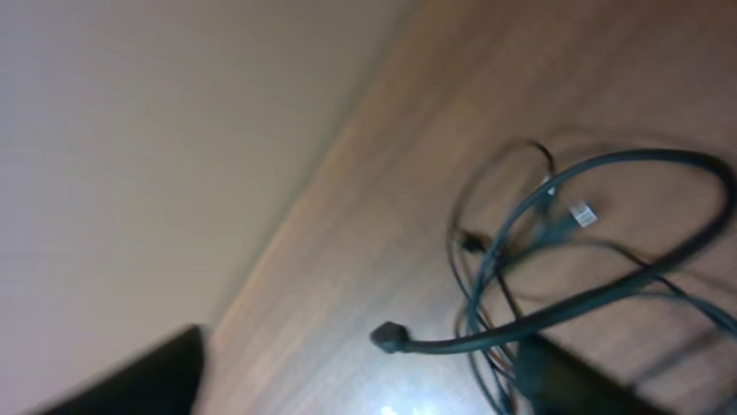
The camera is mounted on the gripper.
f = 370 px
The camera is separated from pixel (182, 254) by 22.4 inches.
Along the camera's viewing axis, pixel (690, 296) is 8.8 inches out.
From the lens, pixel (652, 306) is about 9.3 inches away.
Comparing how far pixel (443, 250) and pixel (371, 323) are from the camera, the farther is pixel (371, 323).
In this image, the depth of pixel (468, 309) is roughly 13.1 inches.
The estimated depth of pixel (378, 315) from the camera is 16.1 inches.
